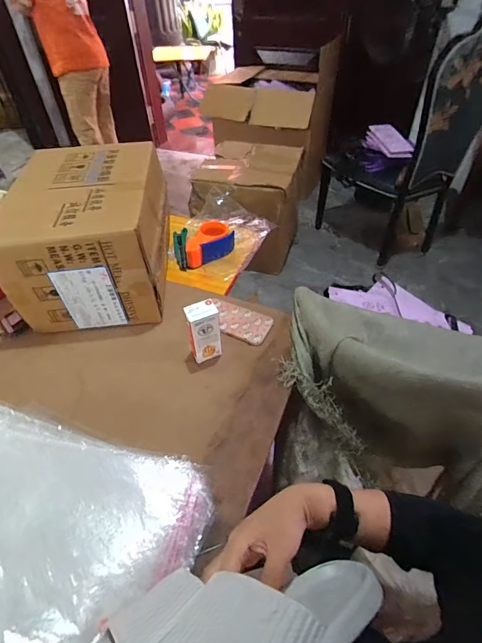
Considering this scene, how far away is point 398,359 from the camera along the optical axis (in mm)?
625

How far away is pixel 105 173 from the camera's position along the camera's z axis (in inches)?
30.31

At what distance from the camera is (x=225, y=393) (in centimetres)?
69.1

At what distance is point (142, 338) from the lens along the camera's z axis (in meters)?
0.77

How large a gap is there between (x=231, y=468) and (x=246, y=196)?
1.24 m

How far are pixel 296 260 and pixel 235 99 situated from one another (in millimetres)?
863

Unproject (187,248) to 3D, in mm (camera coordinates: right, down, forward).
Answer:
(-131, -182, 903)

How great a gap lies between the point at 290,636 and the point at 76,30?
2.41 metres

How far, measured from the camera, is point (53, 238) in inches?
25.15

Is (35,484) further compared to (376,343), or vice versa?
(376,343)

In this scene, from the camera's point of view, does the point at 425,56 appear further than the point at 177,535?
Yes

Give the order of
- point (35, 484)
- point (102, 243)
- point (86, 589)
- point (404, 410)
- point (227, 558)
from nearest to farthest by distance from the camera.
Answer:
point (227, 558)
point (86, 589)
point (35, 484)
point (102, 243)
point (404, 410)

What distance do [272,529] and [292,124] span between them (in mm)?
1901

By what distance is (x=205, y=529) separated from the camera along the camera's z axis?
20.96 inches

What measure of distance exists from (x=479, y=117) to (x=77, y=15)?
1.85 m

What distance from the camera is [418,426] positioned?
2.471 feet

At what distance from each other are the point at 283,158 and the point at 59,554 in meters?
1.69

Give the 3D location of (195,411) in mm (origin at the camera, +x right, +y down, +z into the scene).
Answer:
(-82, 164, 666)

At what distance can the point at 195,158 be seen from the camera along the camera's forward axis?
2.50 meters

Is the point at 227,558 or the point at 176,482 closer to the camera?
the point at 227,558

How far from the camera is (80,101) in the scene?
2010 millimetres

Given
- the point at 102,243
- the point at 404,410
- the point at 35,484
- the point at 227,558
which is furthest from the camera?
the point at 404,410

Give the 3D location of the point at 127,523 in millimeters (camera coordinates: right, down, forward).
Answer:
(-155, 276, 500)
